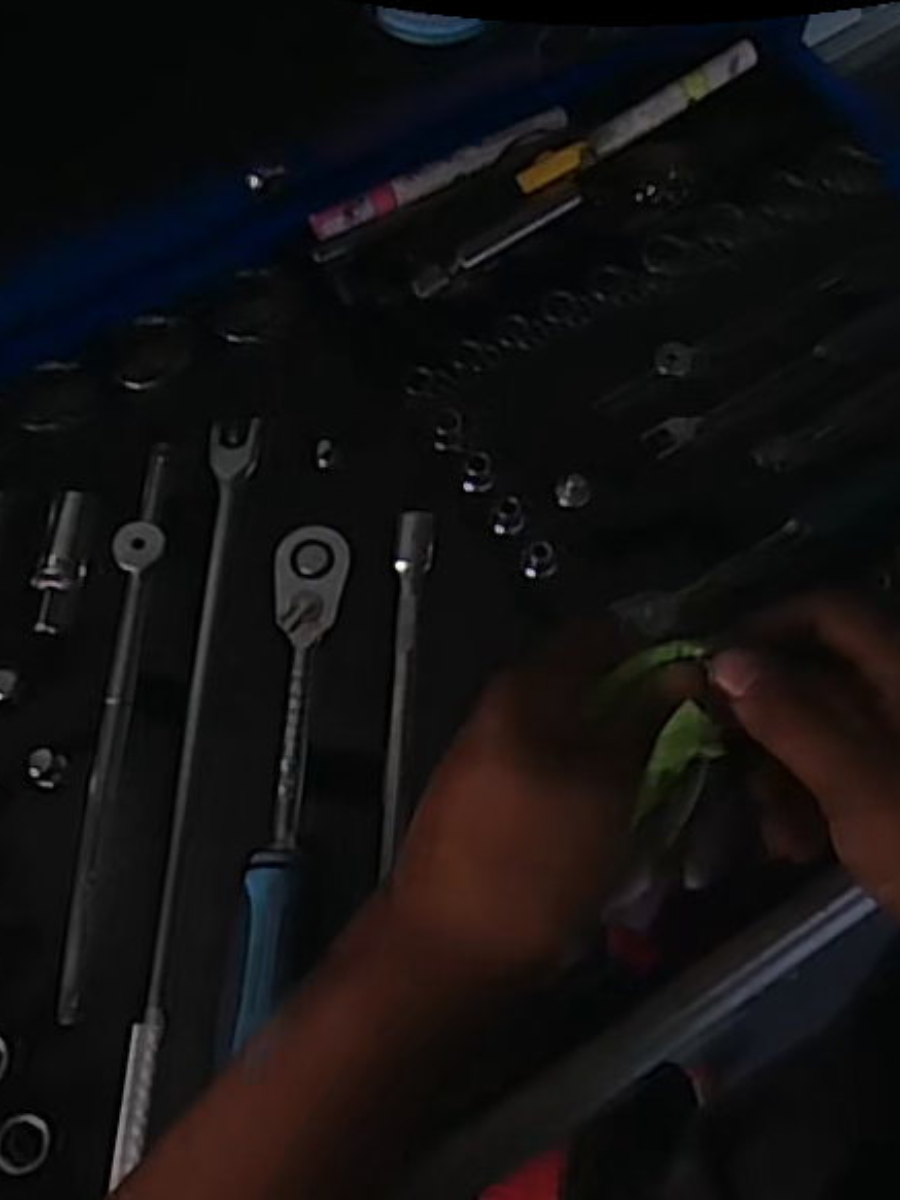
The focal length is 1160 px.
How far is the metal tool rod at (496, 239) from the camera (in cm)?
55.6
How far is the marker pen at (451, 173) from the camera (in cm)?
56.8
